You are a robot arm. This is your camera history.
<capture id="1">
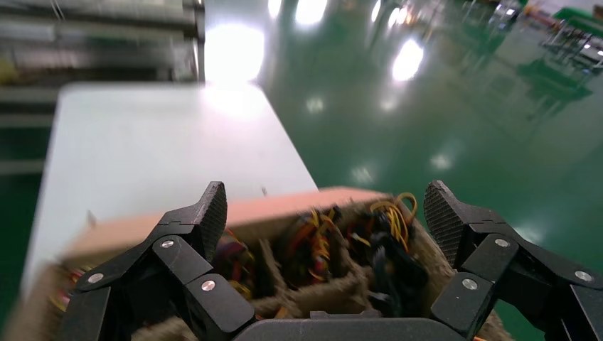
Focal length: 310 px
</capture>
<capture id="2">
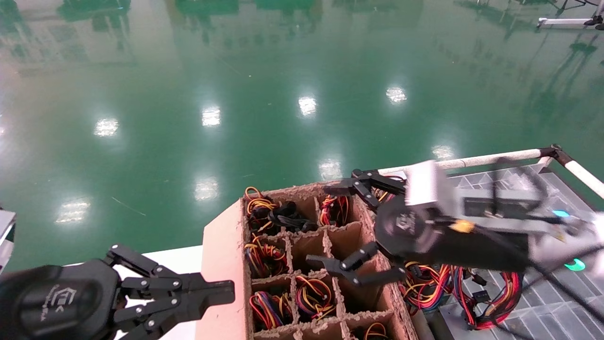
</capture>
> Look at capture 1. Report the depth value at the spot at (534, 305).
I'd estimate 9.5 cm.
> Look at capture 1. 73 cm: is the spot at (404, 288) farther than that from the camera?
no
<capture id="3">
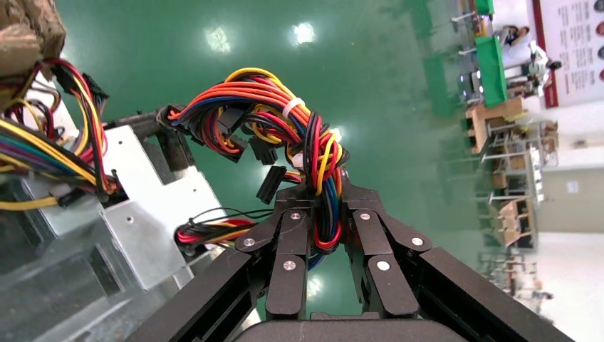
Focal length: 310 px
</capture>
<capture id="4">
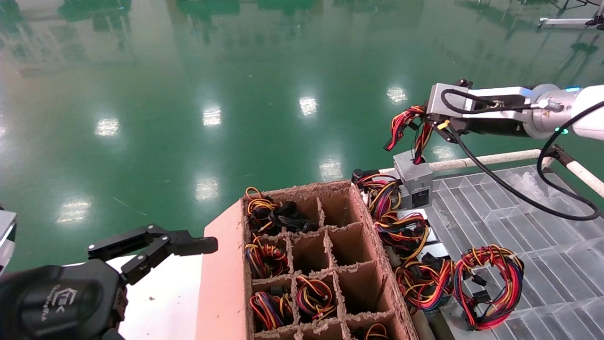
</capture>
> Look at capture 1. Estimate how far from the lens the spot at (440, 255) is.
It's roughly 36.7 cm from the lens.
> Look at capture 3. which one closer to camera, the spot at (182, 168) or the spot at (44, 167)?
The spot at (44, 167) is closer.
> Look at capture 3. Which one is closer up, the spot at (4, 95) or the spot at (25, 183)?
The spot at (4, 95).
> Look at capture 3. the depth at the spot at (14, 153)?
It's about 24.4 cm away.
